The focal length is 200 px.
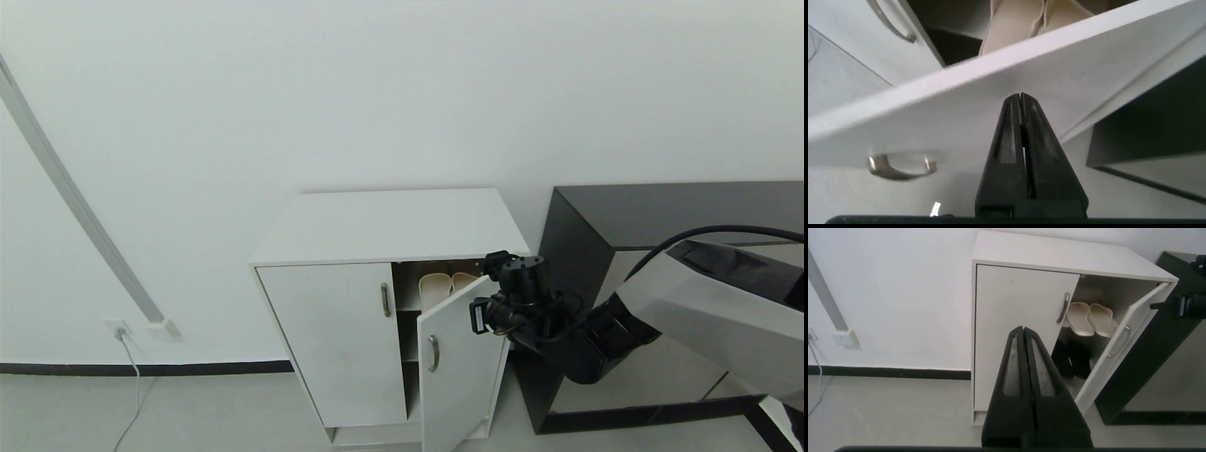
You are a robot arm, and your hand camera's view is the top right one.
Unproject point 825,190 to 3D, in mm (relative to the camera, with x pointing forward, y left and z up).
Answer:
(962, 857, -379)

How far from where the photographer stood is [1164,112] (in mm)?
459

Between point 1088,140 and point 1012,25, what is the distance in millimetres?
755

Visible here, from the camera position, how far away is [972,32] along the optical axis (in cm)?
38.6

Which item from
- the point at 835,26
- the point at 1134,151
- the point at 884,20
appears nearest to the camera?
the point at 884,20

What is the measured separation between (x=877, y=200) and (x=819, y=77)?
763mm

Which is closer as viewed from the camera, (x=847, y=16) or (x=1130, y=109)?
(x=847, y=16)

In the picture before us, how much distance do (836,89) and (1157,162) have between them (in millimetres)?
1434

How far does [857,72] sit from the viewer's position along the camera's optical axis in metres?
1.11

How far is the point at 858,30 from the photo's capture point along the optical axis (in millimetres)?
337

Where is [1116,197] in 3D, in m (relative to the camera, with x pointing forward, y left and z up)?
(0.894, -0.485, -0.383)

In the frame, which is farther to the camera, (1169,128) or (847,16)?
(1169,128)

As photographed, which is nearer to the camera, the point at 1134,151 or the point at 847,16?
the point at 847,16

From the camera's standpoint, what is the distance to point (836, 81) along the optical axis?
1104mm

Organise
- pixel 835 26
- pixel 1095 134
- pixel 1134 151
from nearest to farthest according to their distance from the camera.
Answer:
pixel 835 26 → pixel 1134 151 → pixel 1095 134

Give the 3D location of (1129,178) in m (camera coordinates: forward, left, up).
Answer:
(0.869, -0.528, -0.289)

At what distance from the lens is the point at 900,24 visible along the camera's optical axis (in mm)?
280

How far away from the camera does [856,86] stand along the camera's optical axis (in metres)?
1.09

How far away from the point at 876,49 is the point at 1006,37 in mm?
253

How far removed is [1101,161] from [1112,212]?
316 mm

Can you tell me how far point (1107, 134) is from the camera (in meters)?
0.75

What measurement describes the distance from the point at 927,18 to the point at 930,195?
0.80 metres

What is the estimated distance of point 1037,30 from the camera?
36.9 centimetres
